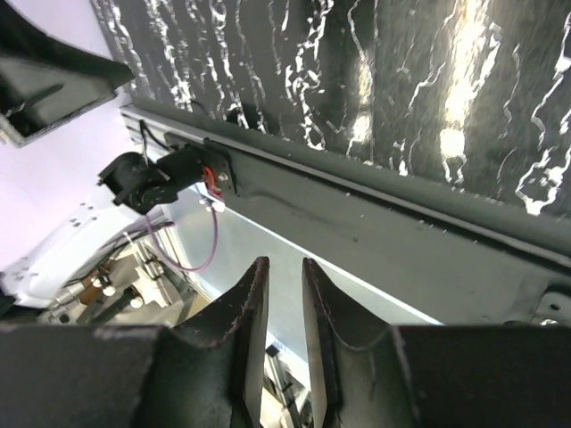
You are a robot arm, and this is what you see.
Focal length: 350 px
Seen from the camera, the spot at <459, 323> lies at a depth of 35.3 cm.
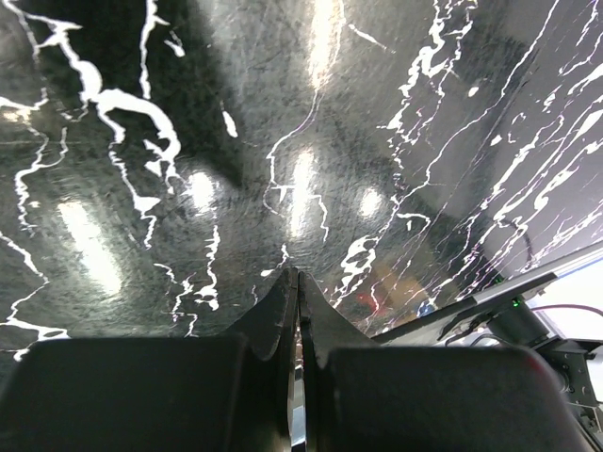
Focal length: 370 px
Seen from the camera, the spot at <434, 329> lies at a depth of 47.6 cm.
